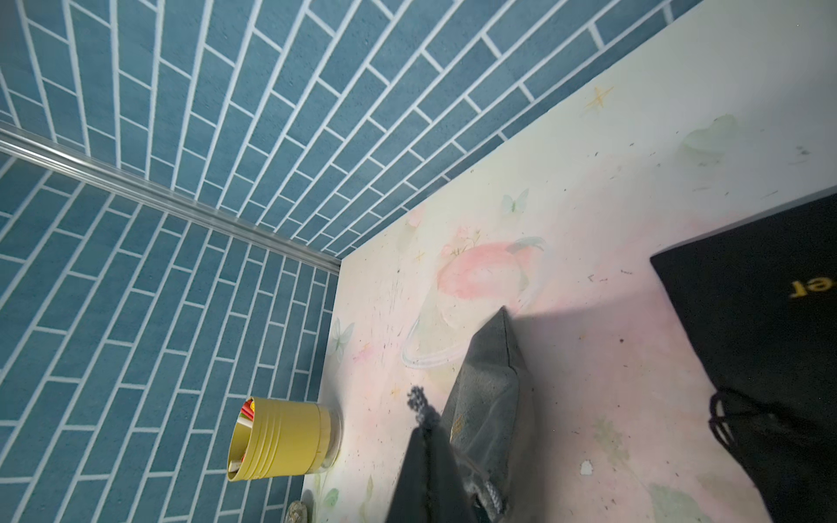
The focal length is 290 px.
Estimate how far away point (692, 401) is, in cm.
21.8
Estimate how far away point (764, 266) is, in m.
0.200
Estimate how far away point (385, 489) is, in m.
0.422
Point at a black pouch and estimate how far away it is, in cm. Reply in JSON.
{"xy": [761, 326], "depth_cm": 18.1}
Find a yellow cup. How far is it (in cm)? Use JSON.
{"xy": [285, 439], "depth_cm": 47.3}
